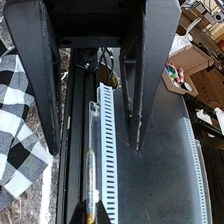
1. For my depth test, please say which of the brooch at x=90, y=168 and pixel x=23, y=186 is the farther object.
Pixel x=23, y=186
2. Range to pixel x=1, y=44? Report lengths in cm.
33.9cm
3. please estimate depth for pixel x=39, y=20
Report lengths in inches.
2.7in
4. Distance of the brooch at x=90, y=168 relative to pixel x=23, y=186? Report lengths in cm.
21.7cm
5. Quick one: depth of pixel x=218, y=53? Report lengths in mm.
3913mm
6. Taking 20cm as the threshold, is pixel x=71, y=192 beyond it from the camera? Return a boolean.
True
